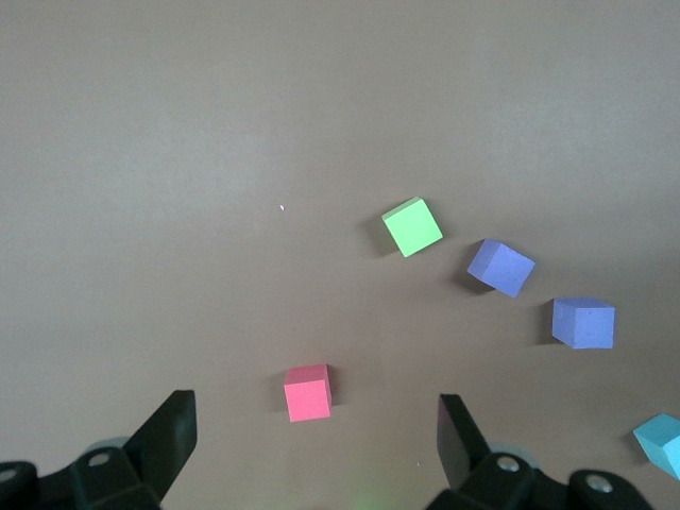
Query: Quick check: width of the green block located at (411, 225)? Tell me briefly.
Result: About 0.059 metres across.
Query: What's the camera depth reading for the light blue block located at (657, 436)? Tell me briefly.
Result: The depth is 0.651 metres.
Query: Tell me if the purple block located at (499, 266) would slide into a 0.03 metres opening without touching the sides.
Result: nope
